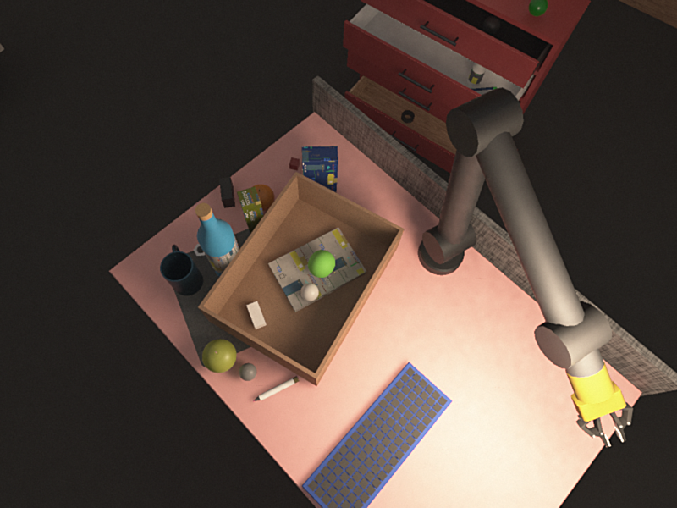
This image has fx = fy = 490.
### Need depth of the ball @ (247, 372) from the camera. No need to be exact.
1.1 m.

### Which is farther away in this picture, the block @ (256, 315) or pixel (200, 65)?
Pixel (200, 65).

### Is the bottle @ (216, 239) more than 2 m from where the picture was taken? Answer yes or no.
No.

